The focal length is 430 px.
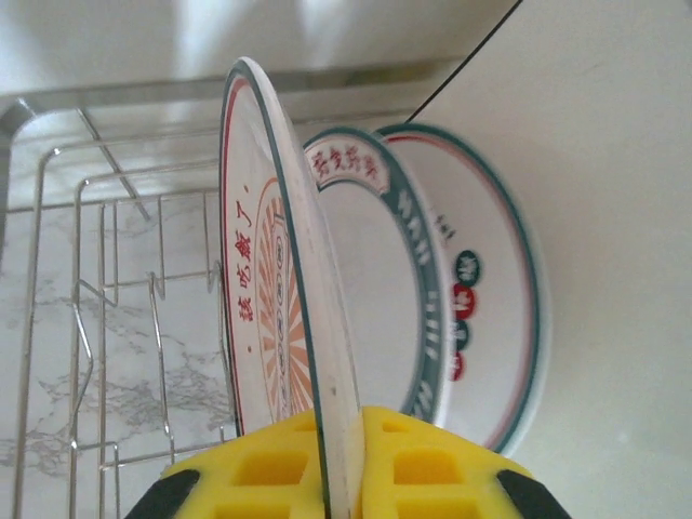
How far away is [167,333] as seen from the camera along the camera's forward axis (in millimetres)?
295

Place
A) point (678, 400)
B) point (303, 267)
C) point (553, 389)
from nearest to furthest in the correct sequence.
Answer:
point (303, 267), point (678, 400), point (553, 389)

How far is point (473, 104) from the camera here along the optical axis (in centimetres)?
20.1

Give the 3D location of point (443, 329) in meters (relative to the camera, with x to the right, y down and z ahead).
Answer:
(0.032, 0.022, 0.141)

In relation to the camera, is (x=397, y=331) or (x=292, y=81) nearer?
(x=397, y=331)

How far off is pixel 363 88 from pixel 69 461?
0.290m

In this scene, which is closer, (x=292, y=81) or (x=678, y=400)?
(x=678, y=400)

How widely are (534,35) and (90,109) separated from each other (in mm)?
228

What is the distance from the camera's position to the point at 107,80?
222mm

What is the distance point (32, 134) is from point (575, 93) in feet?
0.922

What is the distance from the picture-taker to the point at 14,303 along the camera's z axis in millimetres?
294

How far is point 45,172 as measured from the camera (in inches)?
11.04

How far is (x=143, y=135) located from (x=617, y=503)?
29.4 centimetres

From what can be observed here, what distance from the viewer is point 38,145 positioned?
0.253 m

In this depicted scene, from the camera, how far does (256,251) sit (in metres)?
0.168

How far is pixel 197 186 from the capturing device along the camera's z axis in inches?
12.48

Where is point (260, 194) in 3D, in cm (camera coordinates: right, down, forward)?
(-3.1, -2.5, 15.6)

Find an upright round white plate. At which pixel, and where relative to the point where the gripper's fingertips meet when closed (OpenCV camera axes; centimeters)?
(271,281), offset (-2.9, -2.9, 7.0)
